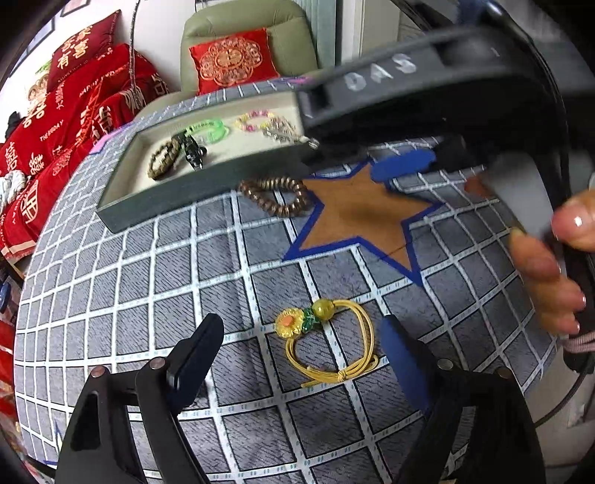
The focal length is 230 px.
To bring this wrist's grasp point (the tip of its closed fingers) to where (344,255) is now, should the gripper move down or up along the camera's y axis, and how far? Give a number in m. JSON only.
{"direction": "up", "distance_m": 0.034}

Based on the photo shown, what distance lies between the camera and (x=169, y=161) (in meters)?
0.21

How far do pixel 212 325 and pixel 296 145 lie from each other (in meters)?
0.17

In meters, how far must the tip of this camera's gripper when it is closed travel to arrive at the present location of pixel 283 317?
0.01

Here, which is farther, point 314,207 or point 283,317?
point 314,207

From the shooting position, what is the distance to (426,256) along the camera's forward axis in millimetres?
161

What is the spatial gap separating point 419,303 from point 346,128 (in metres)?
0.12

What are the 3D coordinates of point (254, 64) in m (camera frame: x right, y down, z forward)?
(-0.219, -0.901, 0.798)

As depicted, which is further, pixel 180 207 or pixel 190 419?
pixel 180 207

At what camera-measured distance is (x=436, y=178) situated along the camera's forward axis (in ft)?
0.72

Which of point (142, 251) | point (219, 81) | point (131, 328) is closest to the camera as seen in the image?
point (131, 328)

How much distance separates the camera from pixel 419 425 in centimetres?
9.4

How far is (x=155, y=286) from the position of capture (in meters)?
0.15

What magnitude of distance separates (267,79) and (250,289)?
1.11 m

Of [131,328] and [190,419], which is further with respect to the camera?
[131,328]

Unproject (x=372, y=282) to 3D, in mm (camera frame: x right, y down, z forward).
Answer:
(49, 18, 151)

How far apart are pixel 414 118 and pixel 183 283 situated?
0.548 feet

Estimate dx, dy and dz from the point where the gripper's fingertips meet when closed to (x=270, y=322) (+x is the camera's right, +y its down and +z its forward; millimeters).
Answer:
(-18, 6, 5)

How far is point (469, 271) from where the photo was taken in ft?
0.50

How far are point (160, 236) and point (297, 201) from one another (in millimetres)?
125

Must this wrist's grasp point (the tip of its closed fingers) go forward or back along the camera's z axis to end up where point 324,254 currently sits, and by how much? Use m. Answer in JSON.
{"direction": "forward", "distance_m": 0.033}

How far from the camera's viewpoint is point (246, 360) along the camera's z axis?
121 millimetres

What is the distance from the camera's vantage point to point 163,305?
0.14m

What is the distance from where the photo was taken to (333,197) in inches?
7.80

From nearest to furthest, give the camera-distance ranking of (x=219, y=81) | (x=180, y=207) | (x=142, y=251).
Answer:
(x=142, y=251) < (x=180, y=207) < (x=219, y=81)

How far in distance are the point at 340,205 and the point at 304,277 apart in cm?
7.6

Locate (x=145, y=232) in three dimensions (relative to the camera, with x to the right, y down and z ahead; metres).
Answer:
(-0.144, -0.021, 0.179)
